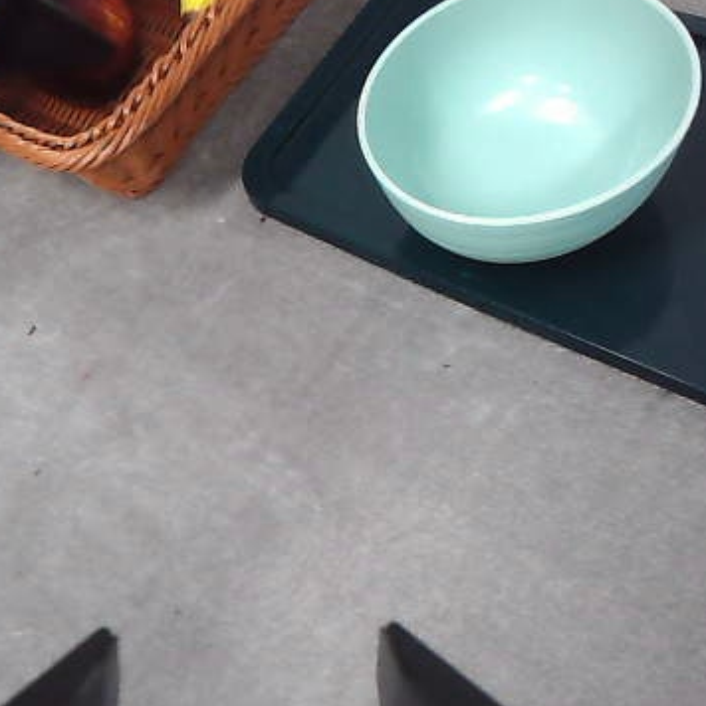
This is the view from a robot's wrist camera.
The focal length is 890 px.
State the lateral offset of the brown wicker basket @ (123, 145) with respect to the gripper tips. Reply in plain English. The left-right offset of the brown wicker basket @ (123, 145) with respect to the end effector is 5.2 centimeters to the left.
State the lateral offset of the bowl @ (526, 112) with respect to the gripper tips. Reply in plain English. The left-right offset of the bowl @ (526, 112) with respect to the end effector is 12.1 centimeters to the right.
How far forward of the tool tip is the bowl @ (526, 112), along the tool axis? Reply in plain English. The axial distance from the jaws to the bowl @ (526, 112) is 30.7 centimeters.
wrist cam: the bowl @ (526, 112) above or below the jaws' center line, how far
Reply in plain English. Relative to where the jaws point in the wrist view, the bowl @ (526, 112) is 6.5 centimeters up.
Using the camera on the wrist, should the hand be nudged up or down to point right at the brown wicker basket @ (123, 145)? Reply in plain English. Per the wrist feed, pointing the jaws at the brown wicker basket @ (123, 145) needs a move up.
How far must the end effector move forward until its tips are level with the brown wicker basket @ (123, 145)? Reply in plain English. The approach-axis offset between the TCP and the brown wicker basket @ (123, 145) is 30.3 centimeters.
